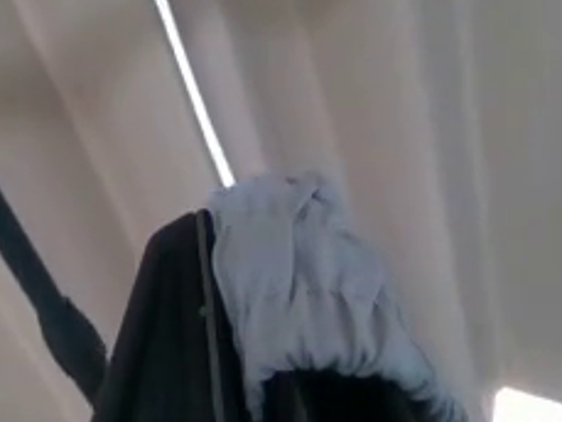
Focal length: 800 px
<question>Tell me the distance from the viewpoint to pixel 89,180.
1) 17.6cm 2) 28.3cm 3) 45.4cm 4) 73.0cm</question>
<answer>4</answer>
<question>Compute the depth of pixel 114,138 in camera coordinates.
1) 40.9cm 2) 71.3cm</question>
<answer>2</answer>
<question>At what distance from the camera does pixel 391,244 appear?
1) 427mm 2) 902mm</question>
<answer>2</answer>
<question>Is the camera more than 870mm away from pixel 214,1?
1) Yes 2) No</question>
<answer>2</answer>
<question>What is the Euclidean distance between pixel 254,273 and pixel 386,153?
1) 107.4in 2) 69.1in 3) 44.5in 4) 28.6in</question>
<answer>4</answer>
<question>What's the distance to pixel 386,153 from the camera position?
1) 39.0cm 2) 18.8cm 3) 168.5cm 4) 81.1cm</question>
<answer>4</answer>
